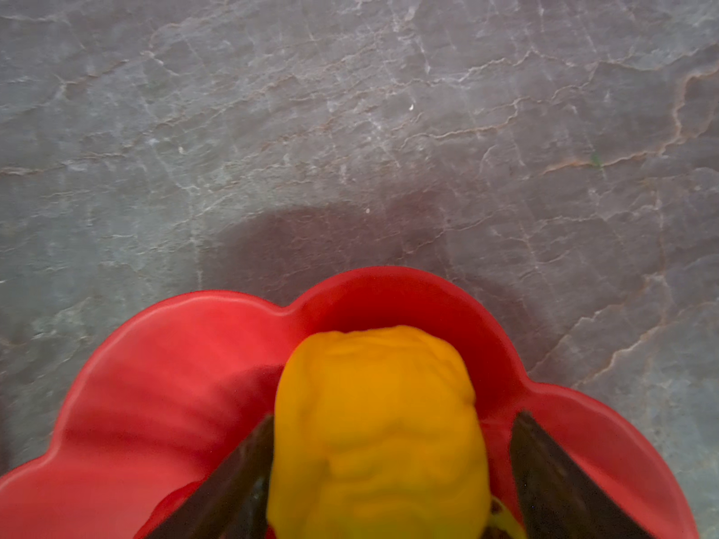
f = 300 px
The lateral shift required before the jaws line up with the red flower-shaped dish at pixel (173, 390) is 8.5 centimeters left.
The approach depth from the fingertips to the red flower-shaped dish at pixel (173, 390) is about 2.5 centimeters.
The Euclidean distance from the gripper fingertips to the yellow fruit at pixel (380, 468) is 1.5 centimeters.
